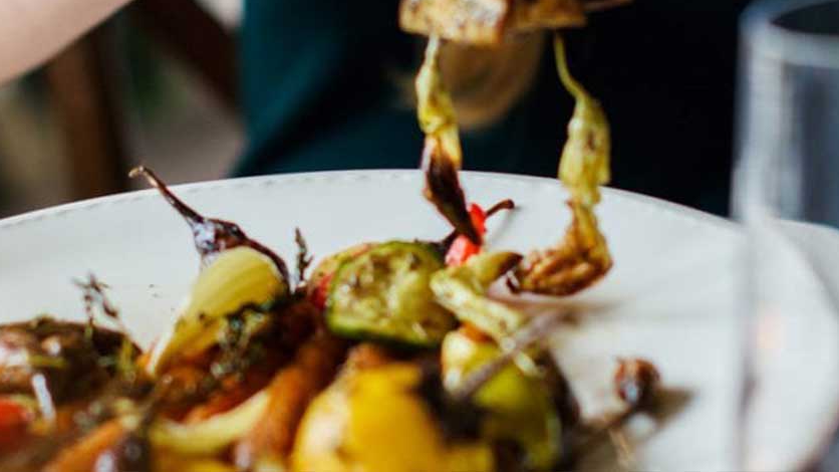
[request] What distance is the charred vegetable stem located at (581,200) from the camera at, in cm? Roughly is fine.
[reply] 64
